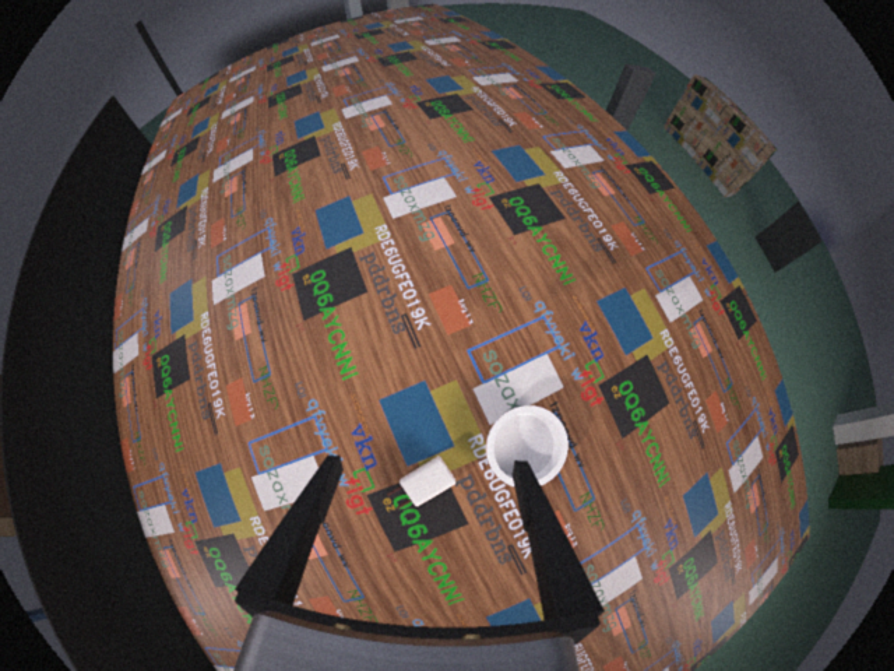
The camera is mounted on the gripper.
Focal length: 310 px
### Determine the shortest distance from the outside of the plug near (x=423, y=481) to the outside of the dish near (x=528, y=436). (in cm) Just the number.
2.8

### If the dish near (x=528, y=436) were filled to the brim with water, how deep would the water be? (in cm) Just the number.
1.5

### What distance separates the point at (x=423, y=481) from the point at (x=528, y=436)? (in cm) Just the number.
8.9

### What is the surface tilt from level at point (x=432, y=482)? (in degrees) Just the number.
0

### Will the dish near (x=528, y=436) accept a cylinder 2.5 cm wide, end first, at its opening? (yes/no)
yes

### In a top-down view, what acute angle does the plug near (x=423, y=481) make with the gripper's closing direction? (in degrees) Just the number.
34

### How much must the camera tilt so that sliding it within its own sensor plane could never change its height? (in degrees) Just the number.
17

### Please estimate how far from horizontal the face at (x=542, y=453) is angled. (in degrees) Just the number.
1

